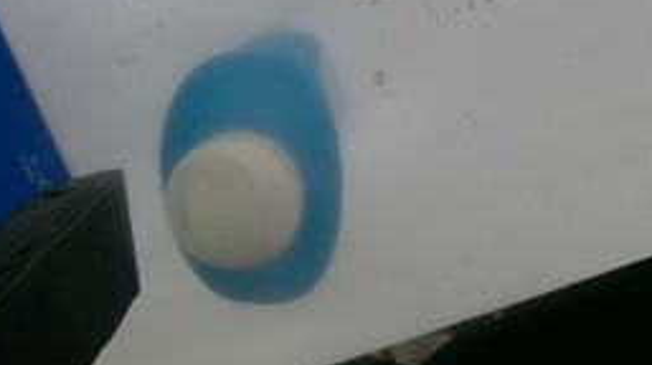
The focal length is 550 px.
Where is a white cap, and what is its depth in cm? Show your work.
Location: (234, 186)
Edge pixels: (166, 200), (303, 200)
Apparent size = 303 − 166 = 137 px
Physical size ≈ 3.2 cm
Depth = focal length × physical size / apparent size = 550 × 3.2 / 137 = 12.8 cm
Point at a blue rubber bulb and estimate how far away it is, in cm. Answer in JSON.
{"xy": [249, 135], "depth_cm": 13.1}
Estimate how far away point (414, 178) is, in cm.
32.6
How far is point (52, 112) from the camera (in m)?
0.313
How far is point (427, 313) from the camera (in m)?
0.346
